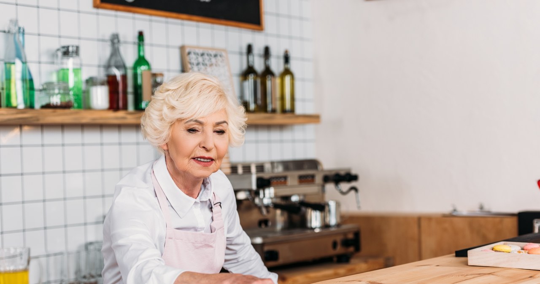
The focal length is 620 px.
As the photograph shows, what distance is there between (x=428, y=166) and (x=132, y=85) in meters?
1.52

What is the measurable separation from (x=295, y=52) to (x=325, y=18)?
27 centimetres

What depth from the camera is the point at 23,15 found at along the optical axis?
261 cm

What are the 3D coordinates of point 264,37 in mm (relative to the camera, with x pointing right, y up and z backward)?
(-30, 588, -3510)

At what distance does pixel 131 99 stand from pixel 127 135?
18 cm

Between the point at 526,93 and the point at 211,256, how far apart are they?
5.62ft

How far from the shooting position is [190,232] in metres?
1.80

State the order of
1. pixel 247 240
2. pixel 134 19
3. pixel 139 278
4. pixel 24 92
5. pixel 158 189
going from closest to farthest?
pixel 139 278 → pixel 158 189 → pixel 247 240 → pixel 24 92 → pixel 134 19

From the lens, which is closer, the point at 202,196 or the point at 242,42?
the point at 202,196

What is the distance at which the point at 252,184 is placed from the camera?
2.81 meters

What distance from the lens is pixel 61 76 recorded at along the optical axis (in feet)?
8.57

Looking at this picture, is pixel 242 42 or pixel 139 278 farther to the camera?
pixel 242 42

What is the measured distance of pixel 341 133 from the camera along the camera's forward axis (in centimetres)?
358

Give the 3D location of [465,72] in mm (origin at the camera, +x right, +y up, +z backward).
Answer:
(949, 337, -3023)

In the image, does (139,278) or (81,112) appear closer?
(139,278)

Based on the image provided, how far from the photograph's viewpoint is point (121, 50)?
2.90m

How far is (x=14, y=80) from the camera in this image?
2.45 m

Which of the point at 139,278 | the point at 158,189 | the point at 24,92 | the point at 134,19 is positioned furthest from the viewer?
the point at 134,19

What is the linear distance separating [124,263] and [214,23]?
201 centimetres

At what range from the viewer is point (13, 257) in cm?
202

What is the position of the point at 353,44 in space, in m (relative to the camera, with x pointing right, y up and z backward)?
(0.47, 0.55, -3.51)

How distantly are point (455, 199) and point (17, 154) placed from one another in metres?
2.03

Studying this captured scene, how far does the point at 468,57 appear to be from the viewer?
301cm
